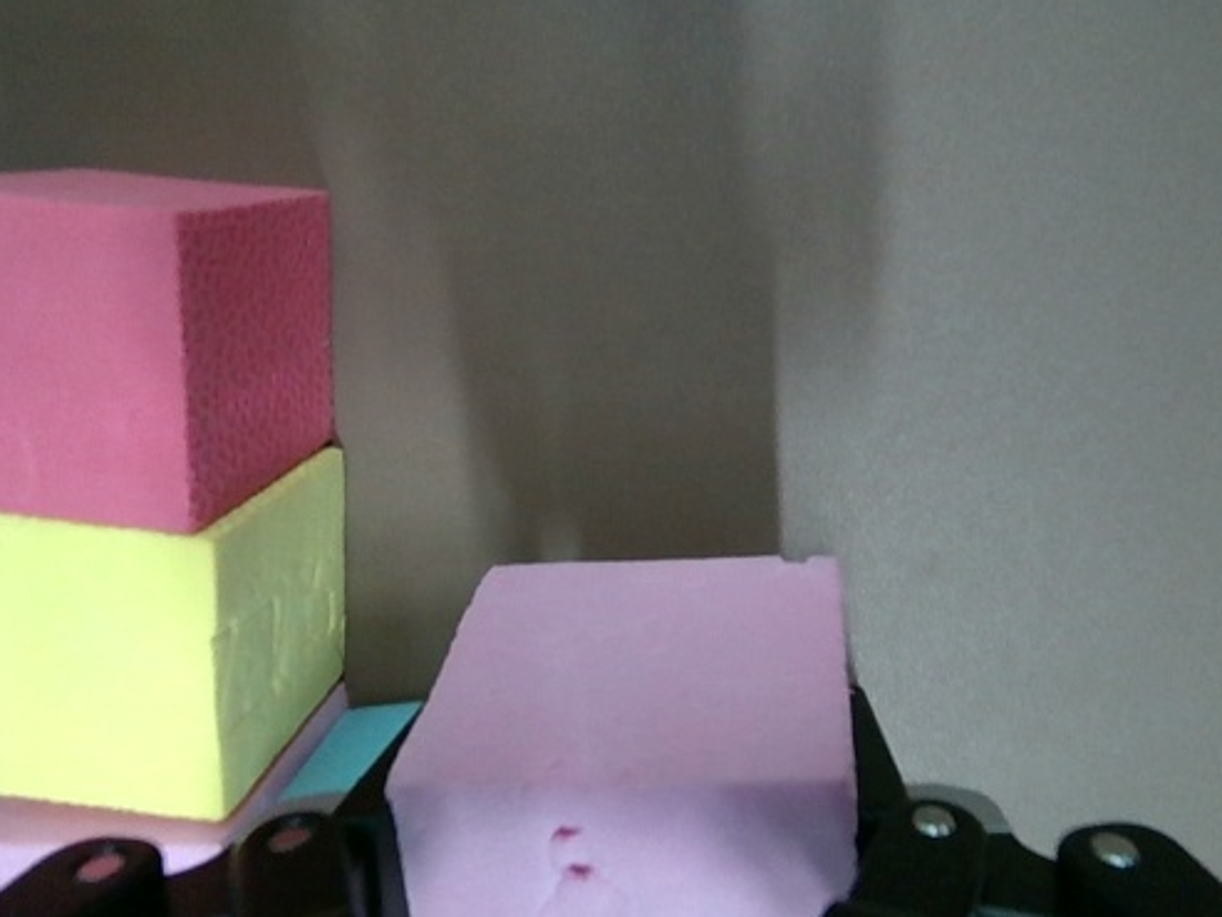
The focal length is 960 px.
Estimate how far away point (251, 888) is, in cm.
10.3
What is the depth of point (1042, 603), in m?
0.24
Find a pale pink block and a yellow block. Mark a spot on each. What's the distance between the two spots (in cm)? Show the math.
Pale pink block: pixel (618, 789), depth ≈ 11.6 cm
Yellow block: pixel (122, 667), depth ≈ 18.5 cm
Offset across the image ≈ 10.3 cm
Depth offset = 18.5 − 11.6 = 6.9 cm
Straight-line distance = √(offset across the image² + depth offset²) = √(10.3² + 6.9²) = 12.4 cm
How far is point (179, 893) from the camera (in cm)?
10.7
